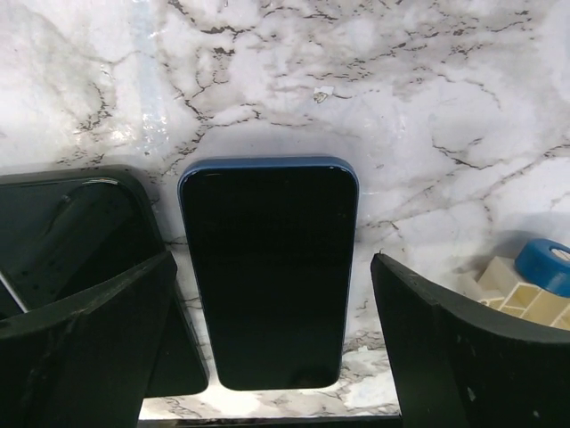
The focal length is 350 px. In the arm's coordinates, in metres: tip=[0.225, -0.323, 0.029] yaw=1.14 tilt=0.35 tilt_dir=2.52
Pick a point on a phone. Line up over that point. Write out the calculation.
Phone: at (270, 222)
Where the gripper would land: (272, 255)
Error right in the image ≈ 0.000 m
Error up in the image ≈ 0.017 m
Image right, in the arm's axes = (cos(yaw), sin(yaw)) = (cos(1.14), sin(1.14)) = (0.418, 0.909)
Image up, in the arm's axes = (-sin(yaw), cos(yaw)) = (-0.909, 0.418)
Move = error right × image right + error up × image up = 0.000 × (0.418, 0.909) + 0.017 × (-0.909, 0.418) = (-0.015, 0.007) m
New position = tip + move = (0.225, -0.323) + (-0.015, 0.007) = (0.210, -0.316) m
Length of the move = √((-0.015)² + 0.007²) = 0.017 m
Lined up to begin with (within 0.02 m)? 0.017 < 0.02, so yes
